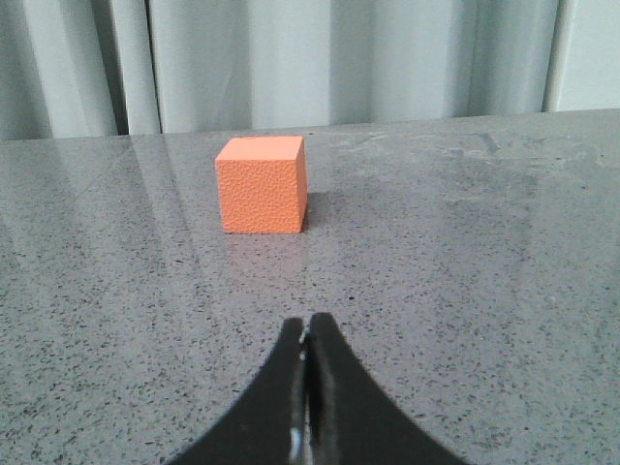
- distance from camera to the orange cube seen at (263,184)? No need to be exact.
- 35 centimeters.
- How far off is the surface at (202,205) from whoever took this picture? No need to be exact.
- 42 centimeters.
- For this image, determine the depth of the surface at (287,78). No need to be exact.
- 65 centimeters.
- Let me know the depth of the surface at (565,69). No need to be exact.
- 63 centimeters.
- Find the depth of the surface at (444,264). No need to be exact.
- 31 centimeters.
